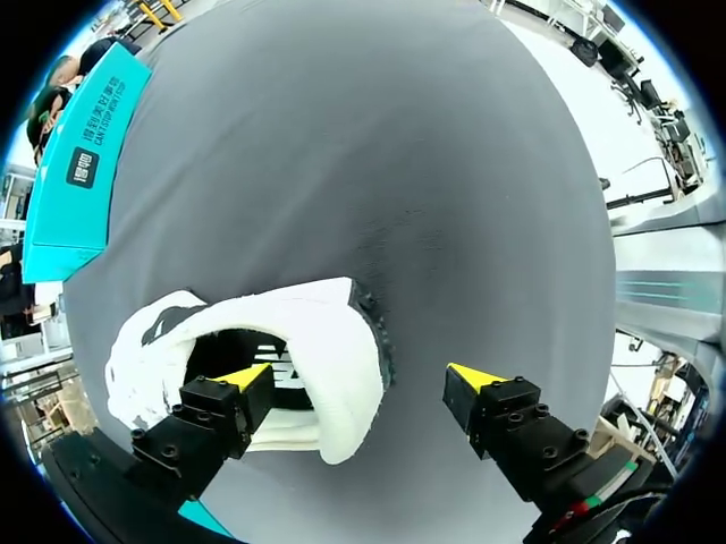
<question>What's the camera depth reading for the shoe at x=328, y=363 (centimetres)? Use a full sentence.</question>
<answer>The estimated depth of the shoe at x=328, y=363 from the camera is 7.9 centimeters.</answer>
<question>what's the real distance the bench at x=454, y=169 to the shoe at x=328, y=363
(Unit: centimetres) Use a full sentence.</question>
<answer>The actual distance between the bench at x=454, y=169 and the shoe at x=328, y=363 is close to 17.6 centimeters.</answer>
<question>I'd like the distance from the camera to the bench at x=454, y=169. (Unit: centimetres) Use a full sentence.</question>
<answer>The camera's distance to the bench at x=454, y=169 comes out to 17.3 centimeters.</answer>
<question>What's the z-distance of pixel x=521, y=178 from the camera (centimetres)? Use a full sentence.</question>
<answer>Relative to the camera, pixel x=521, y=178 sits at a depth of 17.2 centimeters.</answer>
<question>Measure pixel x=347, y=138 to pixel x=175, y=277, straight line. (Unit: centimetres) Use a full sentence.</question>
<answer>The Euclidean distance from pixel x=347, y=138 to pixel x=175, y=277 measures 20.3 centimeters.</answer>
<question>What's the camera depth reading for pixel x=347, y=138 (centimetres)? Use a full sentence.</question>
<answer>Seen from the camera, pixel x=347, y=138 lies at a depth of 17.4 centimeters.</answer>
